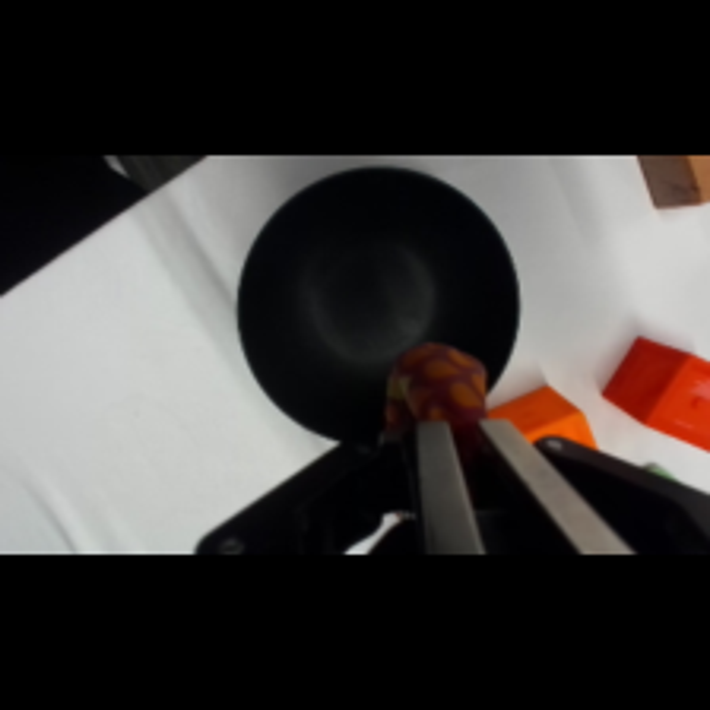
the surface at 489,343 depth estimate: 25.5 cm.
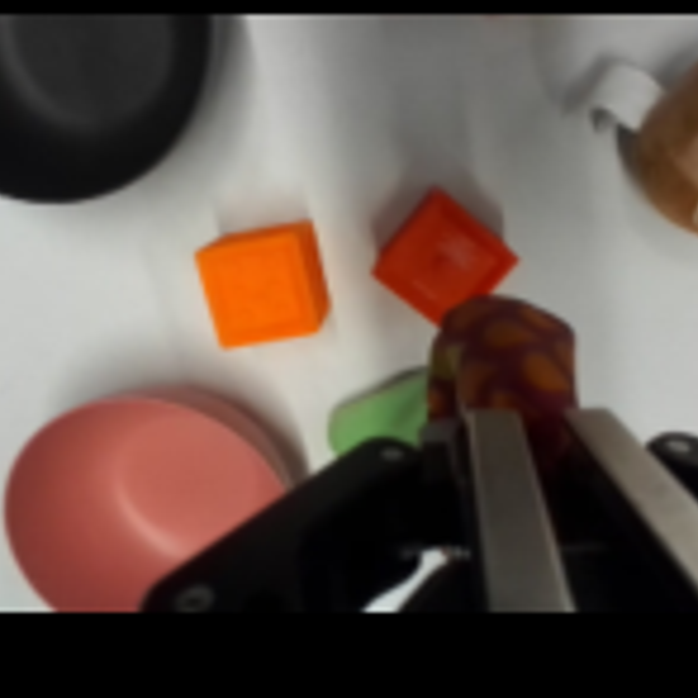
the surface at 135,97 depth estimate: 32.7 cm.
